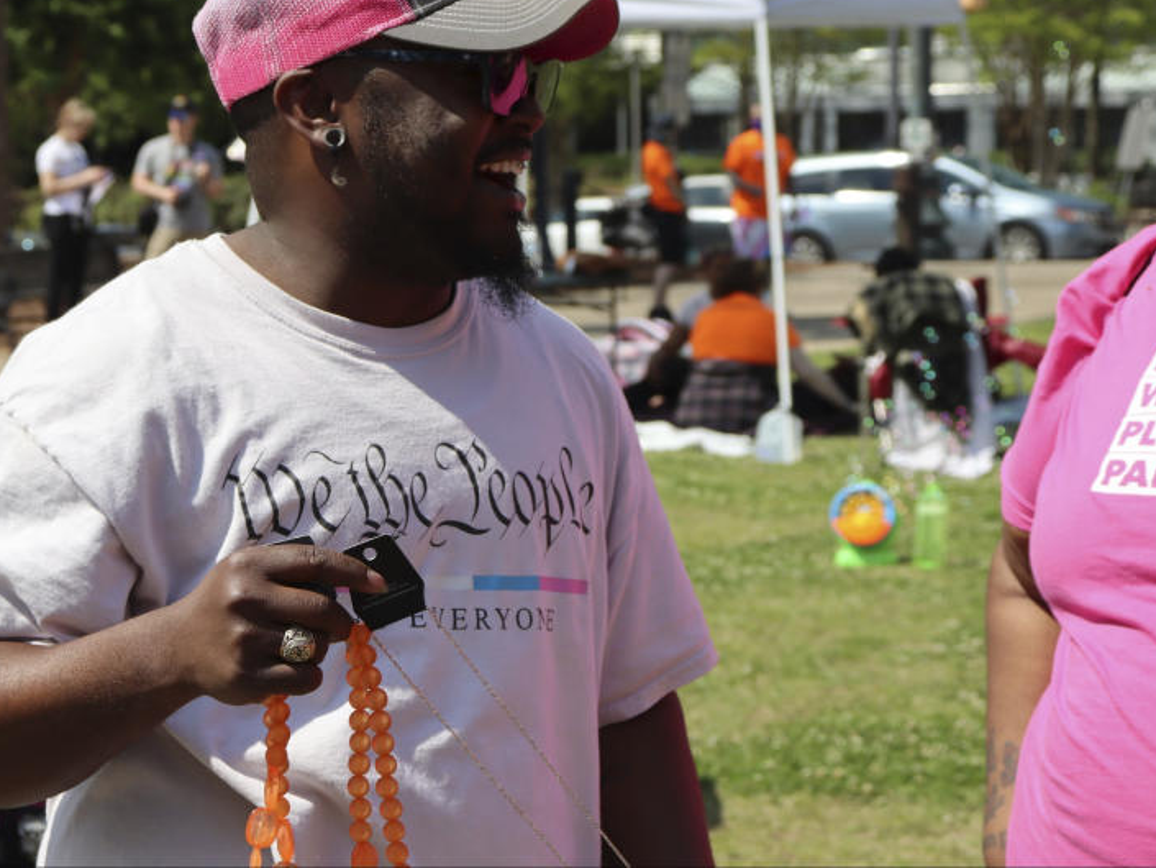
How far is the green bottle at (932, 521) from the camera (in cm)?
761.3
